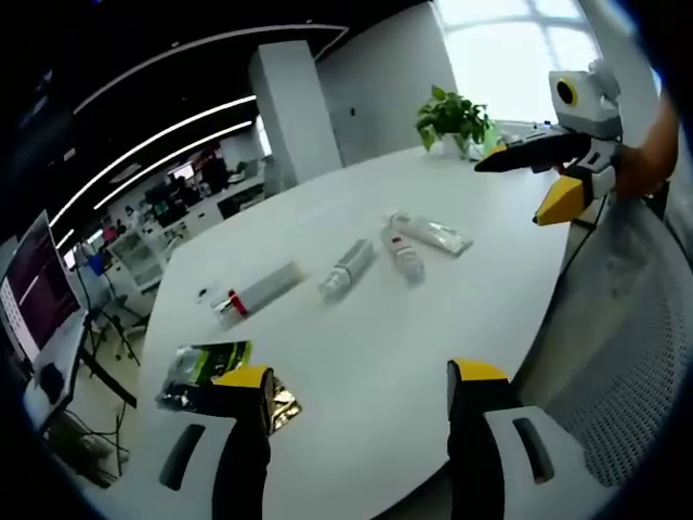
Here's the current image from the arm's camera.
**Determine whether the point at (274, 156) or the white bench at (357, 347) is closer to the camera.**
the white bench at (357, 347)

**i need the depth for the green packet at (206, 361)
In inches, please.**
about 10.0 inches

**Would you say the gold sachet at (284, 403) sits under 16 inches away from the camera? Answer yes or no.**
yes

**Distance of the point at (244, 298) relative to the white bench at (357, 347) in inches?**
about 7.7 inches

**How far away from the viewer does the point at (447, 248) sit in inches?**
about 13.6 inches

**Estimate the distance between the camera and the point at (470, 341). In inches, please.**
about 8.1 inches

